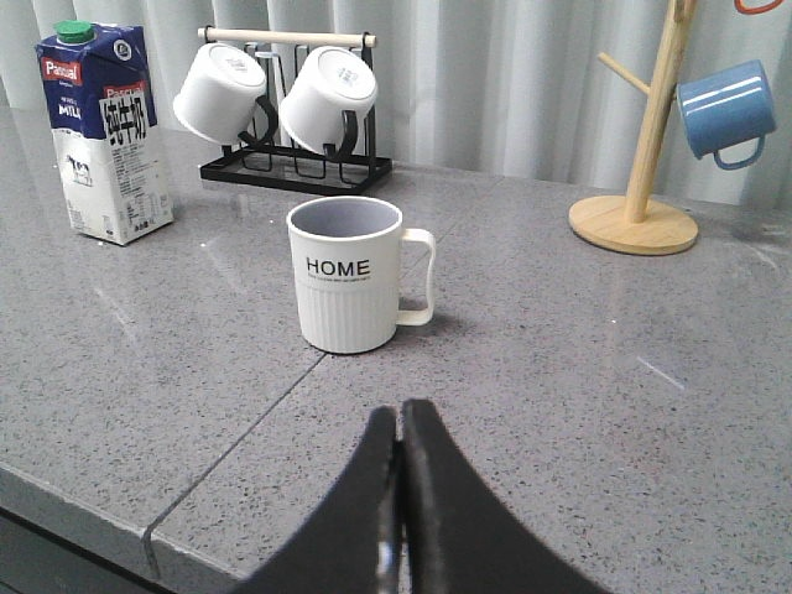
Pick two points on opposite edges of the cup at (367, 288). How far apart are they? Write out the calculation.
Physical size ≈ 11.4 cm
Opposite edges: (356, 197), (375, 347)
Apparent size = sqrt((375 - 356)^2 + (347 - 197)^2) = 151 px
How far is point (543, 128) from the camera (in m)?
0.80
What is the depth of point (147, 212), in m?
0.63
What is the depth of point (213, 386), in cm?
42.2
